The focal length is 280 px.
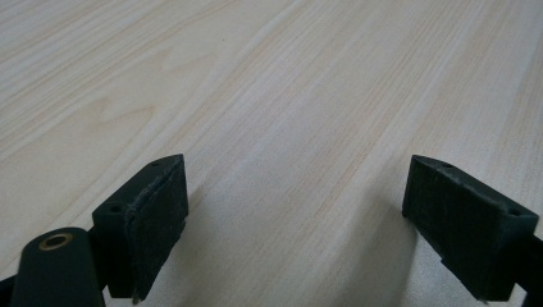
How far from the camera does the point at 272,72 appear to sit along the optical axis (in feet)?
0.452

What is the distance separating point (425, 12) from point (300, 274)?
0.161 meters

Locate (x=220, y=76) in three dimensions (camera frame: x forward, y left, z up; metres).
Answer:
(0.136, 0.025, 0.038)

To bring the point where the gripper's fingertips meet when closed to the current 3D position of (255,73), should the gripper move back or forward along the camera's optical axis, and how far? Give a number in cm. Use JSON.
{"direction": "forward", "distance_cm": 2.4}

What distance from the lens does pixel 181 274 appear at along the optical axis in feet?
0.312

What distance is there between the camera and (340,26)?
15.4cm

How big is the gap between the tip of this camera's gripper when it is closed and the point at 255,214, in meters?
0.024

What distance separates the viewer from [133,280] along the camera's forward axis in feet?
0.204

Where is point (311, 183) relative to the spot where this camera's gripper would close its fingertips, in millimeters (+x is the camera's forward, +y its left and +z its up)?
(-3, -6, -4)

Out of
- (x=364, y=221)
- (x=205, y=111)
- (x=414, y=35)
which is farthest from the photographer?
(x=414, y=35)

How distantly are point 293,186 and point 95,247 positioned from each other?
0.227 feet

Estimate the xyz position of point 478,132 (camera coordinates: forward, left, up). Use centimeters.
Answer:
(12.2, -9.1, 0.9)

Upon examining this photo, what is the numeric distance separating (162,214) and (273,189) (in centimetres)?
4.7

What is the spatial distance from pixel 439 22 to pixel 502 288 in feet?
0.481

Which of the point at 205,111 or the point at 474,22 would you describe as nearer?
the point at 205,111

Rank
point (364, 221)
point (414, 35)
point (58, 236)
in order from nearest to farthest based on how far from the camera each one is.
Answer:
point (58, 236)
point (364, 221)
point (414, 35)

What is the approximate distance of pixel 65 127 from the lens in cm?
12.2

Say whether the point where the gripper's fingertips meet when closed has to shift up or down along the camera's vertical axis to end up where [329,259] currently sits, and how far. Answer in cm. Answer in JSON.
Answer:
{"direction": "down", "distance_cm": 3.0}

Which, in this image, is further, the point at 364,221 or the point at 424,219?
the point at 364,221

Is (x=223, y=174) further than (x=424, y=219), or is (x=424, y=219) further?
(x=223, y=174)

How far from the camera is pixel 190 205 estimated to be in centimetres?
10.6

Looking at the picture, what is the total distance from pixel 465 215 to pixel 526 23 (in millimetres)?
156

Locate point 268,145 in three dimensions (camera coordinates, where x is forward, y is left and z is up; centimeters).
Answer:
(11.9, 0.1, 0.4)

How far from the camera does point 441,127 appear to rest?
0.404 feet

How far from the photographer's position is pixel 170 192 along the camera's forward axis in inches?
3.08

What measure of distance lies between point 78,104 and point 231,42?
0.260 ft

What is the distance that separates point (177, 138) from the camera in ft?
0.393
